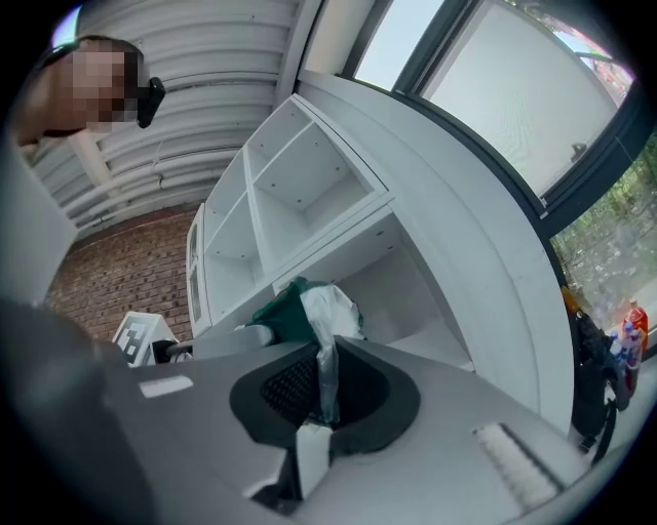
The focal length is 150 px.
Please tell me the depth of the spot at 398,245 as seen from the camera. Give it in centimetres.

38.7 centimetres

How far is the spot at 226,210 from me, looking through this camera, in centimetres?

76.9 centimetres

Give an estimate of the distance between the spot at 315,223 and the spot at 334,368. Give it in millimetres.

526 millimetres

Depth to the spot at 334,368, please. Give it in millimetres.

98 millimetres

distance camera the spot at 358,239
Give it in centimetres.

24.9 centimetres

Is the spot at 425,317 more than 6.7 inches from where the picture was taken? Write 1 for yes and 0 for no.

1

